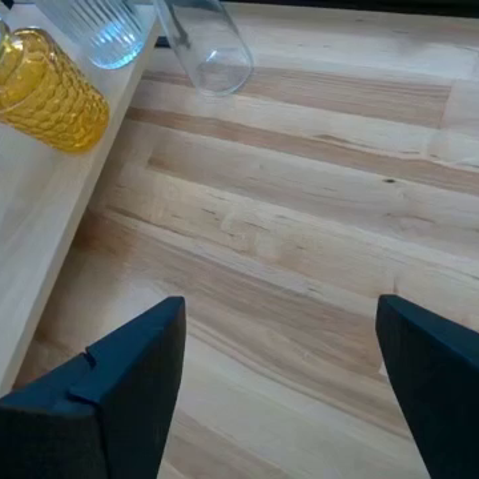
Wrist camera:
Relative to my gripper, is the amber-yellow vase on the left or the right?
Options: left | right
left
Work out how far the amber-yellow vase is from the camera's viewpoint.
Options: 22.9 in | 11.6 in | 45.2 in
11.6 in
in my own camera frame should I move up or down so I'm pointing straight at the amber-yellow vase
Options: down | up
up
